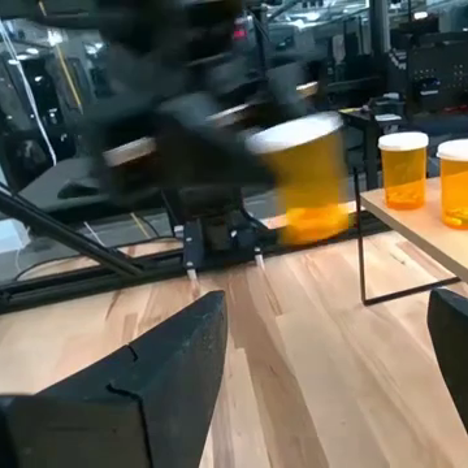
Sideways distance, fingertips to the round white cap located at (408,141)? I'd say 9.6 centimeters to the right.
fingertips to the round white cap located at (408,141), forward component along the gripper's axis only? 30.3 centimeters more.
